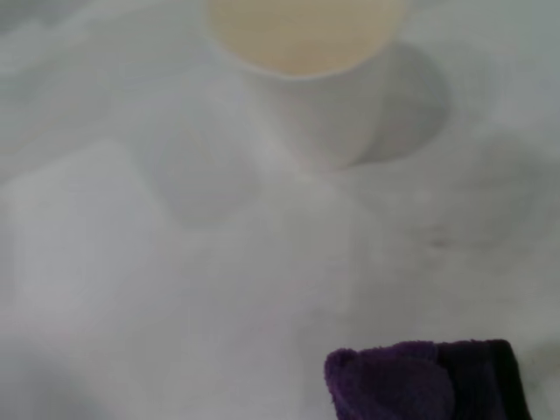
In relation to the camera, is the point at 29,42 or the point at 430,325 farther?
the point at 29,42

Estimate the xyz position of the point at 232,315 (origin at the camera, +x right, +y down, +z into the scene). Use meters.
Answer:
(-0.024, 0.046, 0.236)

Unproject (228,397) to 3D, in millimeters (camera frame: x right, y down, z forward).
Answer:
(-24, 78, 222)

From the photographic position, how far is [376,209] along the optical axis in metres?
0.25

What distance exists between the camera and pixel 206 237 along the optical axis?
0.831 ft

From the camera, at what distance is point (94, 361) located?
23.6 cm

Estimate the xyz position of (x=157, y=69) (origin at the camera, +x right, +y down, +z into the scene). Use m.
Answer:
(-0.072, -0.080, 0.300)

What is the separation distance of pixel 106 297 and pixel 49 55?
0.16 meters

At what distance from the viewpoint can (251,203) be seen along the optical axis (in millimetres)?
257

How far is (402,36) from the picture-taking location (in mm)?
285

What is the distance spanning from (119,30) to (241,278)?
0.572 ft

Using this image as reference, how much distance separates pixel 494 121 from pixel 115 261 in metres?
0.19

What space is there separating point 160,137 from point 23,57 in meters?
0.11

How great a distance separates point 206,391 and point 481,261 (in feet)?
0.43

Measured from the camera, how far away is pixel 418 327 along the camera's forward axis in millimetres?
223

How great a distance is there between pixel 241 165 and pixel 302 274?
0.215 ft

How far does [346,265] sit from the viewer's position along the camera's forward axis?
238 millimetres

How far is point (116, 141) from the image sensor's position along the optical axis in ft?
0.93

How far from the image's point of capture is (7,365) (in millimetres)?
241
